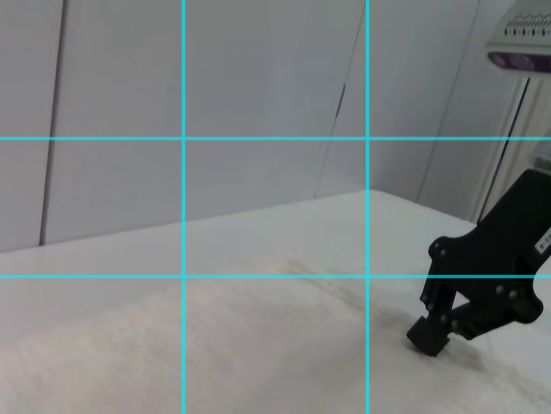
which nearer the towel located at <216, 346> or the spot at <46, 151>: towel located at <216, 346>
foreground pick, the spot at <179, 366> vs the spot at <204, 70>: spot at <179, 366>
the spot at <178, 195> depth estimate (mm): 532
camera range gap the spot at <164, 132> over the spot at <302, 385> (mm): 162
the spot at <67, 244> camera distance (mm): 441
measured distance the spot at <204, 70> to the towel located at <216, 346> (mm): 267
